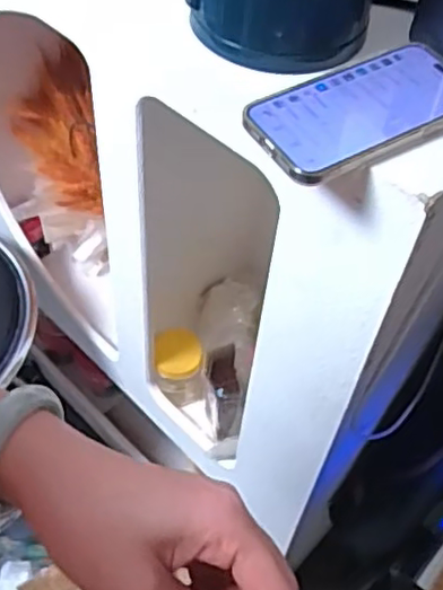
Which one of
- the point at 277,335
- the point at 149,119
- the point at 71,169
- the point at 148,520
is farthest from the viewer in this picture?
the point at 71,169

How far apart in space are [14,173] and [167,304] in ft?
1.05

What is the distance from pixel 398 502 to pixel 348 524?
9.8 cm

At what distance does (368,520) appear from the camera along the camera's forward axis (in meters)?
0.93

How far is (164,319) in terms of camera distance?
1129 mm

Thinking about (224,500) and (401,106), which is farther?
(401,106)

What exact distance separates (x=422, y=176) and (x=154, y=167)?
1.901 feet

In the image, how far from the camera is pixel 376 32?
1.867 feet

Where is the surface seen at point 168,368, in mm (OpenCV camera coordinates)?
(-75, 101, 1019)

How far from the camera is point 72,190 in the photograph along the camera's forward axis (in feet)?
3.38

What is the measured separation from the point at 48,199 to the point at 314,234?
23.38 inches

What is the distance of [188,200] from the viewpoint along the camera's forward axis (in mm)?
1039

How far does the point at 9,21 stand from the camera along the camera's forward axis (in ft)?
3.00

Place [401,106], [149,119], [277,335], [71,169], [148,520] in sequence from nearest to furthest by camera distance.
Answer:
1. [148,520]
2. [401,106]
3. [277,335]
4. [149,119]
5. [71,169]

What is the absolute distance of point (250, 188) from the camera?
0.99 meters

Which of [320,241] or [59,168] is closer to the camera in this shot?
[320,241]

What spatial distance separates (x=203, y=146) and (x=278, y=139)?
19.56 inches

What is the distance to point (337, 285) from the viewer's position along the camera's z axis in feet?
1.90

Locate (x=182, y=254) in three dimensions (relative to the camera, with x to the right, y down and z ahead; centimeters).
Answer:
(-6.1, -6.6, 110.1)

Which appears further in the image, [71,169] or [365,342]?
[71,169]

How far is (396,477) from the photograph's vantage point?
90.7 centimetres

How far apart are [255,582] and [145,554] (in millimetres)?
45

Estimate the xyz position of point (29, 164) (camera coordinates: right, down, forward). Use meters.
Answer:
(-0.299, -0.206, 1.078)
